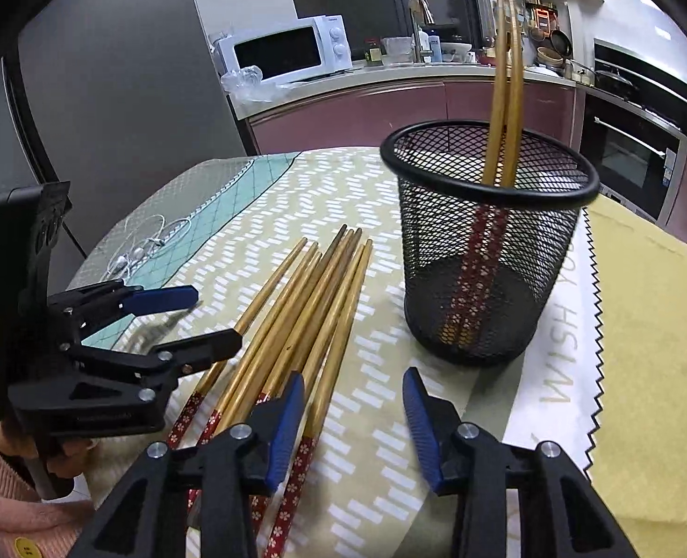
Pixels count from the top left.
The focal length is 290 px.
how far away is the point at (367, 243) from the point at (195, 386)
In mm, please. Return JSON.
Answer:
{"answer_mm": 158}
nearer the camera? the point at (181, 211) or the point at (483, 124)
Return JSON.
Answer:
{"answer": "point at (483, 124)"}
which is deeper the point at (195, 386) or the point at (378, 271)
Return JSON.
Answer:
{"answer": "point at (378, 271)"}
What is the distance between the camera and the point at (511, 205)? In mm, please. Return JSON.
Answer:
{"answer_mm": 67}
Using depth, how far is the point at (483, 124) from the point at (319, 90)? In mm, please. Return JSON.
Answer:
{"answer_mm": 766}
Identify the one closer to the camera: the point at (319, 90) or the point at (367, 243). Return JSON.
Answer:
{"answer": "point at (367, 243)"}
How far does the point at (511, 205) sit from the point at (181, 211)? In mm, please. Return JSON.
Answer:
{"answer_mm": 418}
